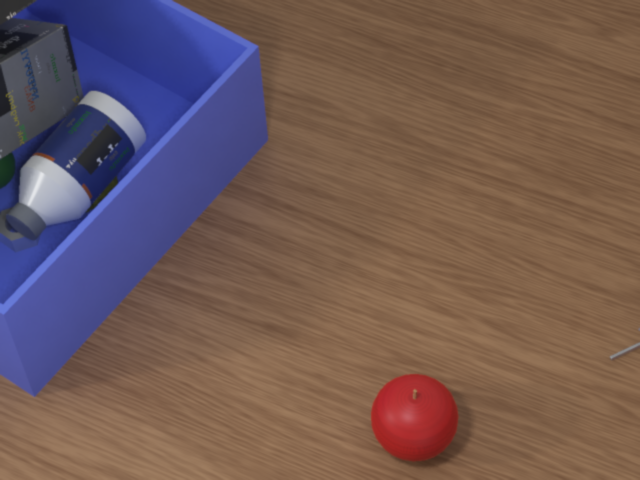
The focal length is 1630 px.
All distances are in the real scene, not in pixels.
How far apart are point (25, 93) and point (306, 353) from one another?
0.310m

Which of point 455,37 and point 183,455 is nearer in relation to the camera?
point 183,455

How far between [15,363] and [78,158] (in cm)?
17.4

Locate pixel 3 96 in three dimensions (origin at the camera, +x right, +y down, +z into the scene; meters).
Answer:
(-0.251, -0.114, 1.295)

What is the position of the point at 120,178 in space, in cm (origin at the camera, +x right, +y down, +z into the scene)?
(-16.6, -5.1, 136.3)

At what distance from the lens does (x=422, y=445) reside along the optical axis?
3.837 feet

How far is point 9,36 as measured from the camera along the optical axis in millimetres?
1335

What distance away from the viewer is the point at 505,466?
1204 mm

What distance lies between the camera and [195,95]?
4.569 feet

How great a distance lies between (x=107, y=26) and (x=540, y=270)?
42.5cm

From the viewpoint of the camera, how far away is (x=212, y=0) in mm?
1476

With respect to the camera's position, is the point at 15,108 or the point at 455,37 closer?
the point at 15,108

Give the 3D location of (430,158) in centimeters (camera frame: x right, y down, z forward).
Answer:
(9.2, -6.8, 136.6)

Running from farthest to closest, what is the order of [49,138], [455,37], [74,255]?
[455,37], [49,138], [74,255]

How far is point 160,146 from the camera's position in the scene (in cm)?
123.2

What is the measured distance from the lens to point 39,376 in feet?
4.076

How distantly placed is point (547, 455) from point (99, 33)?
537 millimetres

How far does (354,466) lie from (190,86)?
37.3 cm

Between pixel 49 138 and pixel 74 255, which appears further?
pixel 49 138

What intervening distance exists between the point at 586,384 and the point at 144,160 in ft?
1.228

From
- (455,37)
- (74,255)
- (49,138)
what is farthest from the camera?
(455,37)

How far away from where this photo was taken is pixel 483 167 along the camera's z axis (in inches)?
53.50

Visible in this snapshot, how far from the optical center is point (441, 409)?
1.172m
